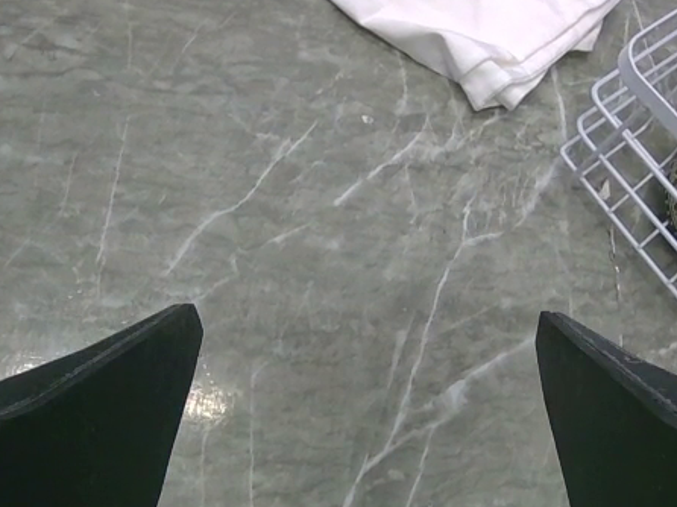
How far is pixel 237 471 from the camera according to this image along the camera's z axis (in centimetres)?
29.4

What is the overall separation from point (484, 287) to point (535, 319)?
0.122ft

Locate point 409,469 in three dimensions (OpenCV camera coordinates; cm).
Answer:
(3.7, 11.4, 31.0)

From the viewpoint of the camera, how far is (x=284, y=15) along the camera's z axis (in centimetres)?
40.0

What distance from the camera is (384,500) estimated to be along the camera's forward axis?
303 mm

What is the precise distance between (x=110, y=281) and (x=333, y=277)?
0.12 metres

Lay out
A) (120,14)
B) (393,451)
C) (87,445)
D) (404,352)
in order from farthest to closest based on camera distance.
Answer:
(120,14) > (404,352) > (393,451) > (87,445)

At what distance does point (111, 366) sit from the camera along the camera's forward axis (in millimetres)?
108

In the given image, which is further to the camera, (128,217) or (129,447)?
(128,217)

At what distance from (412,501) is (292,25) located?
11.96 inches

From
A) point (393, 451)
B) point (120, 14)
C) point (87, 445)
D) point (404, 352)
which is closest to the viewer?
point (87, 445)

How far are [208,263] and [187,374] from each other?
0.19 meters

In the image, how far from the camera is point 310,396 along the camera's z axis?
314mm

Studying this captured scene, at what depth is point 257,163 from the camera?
1.169 ft

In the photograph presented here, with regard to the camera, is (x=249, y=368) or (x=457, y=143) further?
(x=457, y=143)

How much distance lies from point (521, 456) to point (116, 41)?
13.34 inches

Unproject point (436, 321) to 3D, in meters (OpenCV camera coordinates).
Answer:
(0.057, 0.039, 0.344)

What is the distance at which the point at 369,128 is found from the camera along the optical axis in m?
0.38

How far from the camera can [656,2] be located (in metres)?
0.50

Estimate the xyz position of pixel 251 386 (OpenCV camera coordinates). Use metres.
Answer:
(-0.044, 0.068, 0.310)

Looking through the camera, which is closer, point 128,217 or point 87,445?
point 87,445

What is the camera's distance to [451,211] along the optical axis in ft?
1.23

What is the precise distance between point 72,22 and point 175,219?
14.1 cm
